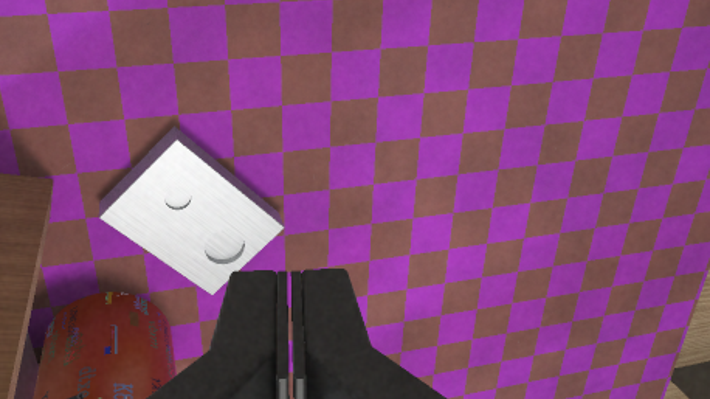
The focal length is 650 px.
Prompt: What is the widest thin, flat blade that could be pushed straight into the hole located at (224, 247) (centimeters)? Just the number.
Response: 2.9

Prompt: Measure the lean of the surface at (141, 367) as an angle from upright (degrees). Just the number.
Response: 1

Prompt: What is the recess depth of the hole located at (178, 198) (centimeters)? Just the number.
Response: 0.4

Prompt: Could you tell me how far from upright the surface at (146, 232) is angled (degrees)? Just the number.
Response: 90

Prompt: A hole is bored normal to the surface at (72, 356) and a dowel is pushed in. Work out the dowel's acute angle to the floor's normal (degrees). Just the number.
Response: 89

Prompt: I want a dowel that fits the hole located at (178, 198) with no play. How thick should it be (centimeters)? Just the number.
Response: 1.8

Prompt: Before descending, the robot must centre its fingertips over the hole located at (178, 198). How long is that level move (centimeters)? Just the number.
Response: 12.5

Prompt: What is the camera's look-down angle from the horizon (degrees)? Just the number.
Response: 56

